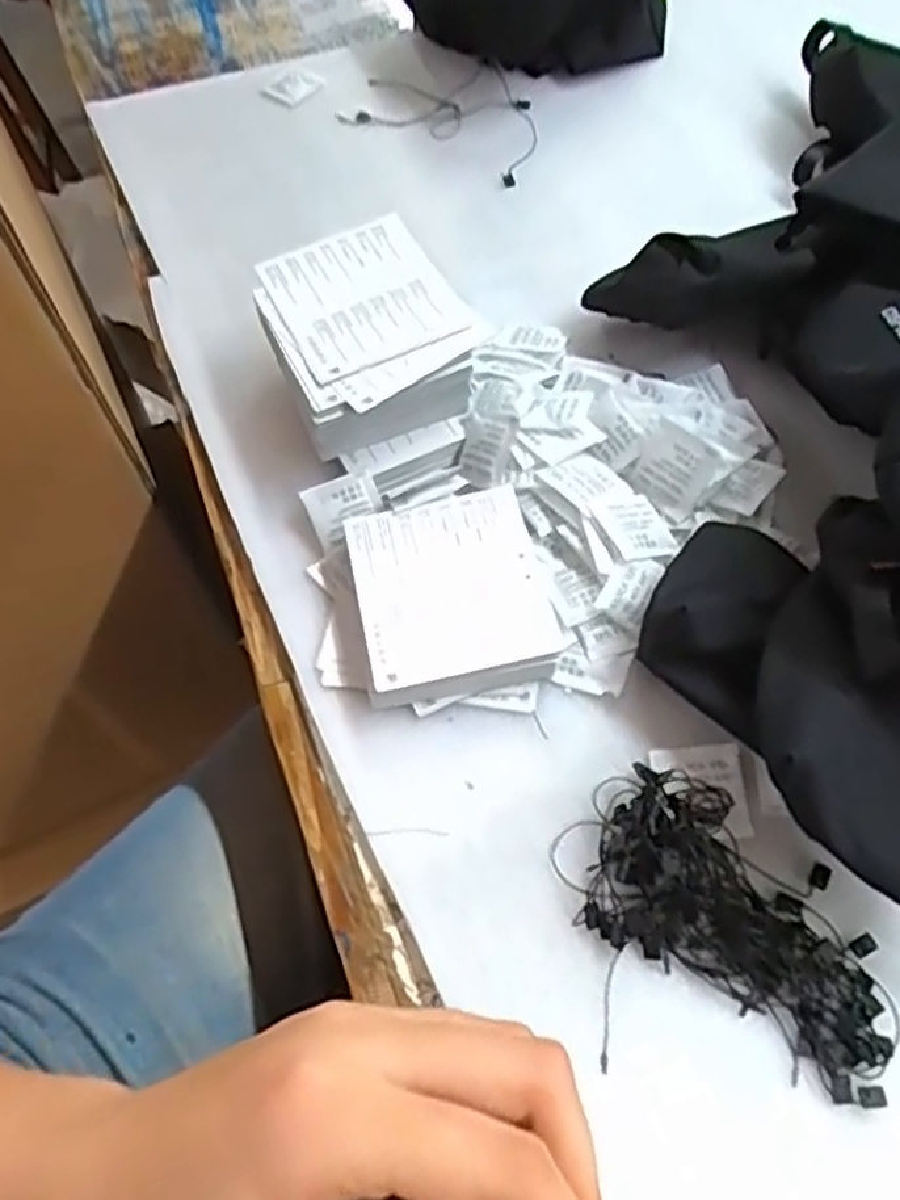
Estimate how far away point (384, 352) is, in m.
0.48
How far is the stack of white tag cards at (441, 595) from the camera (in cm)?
44.3
